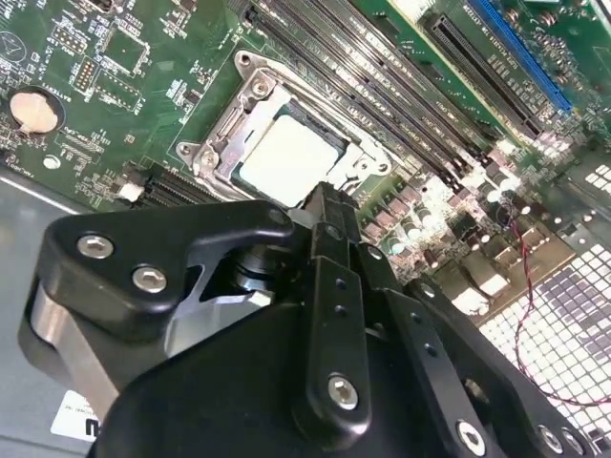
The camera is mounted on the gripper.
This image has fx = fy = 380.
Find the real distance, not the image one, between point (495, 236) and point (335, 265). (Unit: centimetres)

19.6 cm

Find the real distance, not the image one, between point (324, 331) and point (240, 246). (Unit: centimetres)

3.5 cm

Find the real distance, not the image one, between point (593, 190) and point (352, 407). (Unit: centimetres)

22.4 cm

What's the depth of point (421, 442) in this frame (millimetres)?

66 mm

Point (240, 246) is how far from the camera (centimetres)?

9.8 cm

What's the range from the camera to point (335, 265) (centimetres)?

9.7 cm

